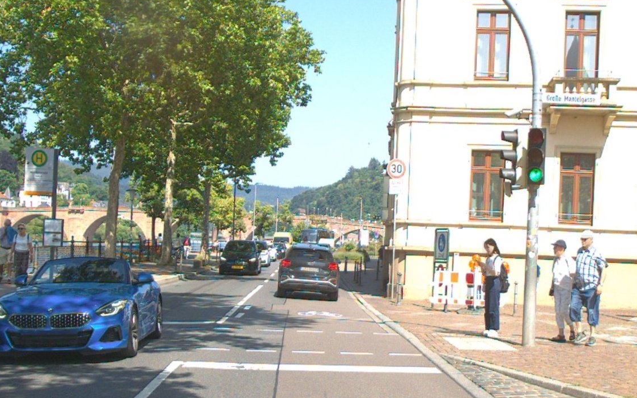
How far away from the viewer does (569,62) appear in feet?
92.9

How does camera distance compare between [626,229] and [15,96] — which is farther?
[15,96]

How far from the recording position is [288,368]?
11.3 m

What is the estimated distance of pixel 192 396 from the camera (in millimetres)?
9035

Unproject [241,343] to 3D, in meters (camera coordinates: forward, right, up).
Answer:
(13.79, -1.17, -2.09)

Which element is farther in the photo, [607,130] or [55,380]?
[607,130]

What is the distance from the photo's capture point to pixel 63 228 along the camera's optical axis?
22989mm

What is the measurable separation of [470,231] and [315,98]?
809 centimetres

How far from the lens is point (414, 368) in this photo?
11.5m

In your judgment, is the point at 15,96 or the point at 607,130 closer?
the point at 607,130

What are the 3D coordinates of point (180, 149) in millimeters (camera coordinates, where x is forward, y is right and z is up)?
(50349, -7553, 2588)

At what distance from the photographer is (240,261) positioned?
41996 millimetres

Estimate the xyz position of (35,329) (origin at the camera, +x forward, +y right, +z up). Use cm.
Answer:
(1156, -359, -158)

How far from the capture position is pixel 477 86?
93.2 feet

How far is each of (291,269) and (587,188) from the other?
9665 millimetres

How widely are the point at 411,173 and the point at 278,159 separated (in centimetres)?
3342

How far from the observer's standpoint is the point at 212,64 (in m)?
31.3

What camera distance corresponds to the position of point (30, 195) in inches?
906

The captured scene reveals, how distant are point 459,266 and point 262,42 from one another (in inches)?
414

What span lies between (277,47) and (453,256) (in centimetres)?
1407

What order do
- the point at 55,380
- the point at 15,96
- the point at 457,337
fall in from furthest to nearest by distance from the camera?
the point at 15,96 → the point at 457,337 → the point at 55,380

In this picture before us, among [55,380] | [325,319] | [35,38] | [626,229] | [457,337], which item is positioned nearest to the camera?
[55,380]

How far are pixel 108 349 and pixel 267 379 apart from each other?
259 centimetres
